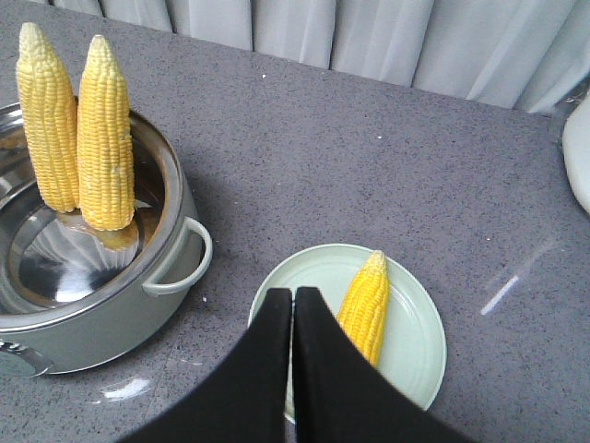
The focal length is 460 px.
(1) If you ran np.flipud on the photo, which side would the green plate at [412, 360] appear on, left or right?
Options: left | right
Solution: right
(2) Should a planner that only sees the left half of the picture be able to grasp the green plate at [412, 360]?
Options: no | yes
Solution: no
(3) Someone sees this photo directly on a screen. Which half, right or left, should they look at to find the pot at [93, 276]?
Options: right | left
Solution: left
